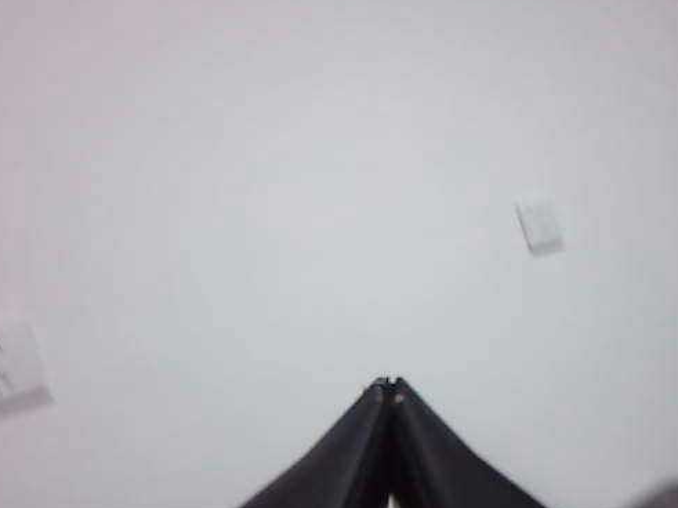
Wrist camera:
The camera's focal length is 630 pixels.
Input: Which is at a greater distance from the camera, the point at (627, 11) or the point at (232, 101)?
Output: the point at (627, 11)
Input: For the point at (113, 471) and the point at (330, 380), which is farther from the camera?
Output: the point at (330, 380)
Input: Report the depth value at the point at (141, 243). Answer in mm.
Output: approximately 812 mm
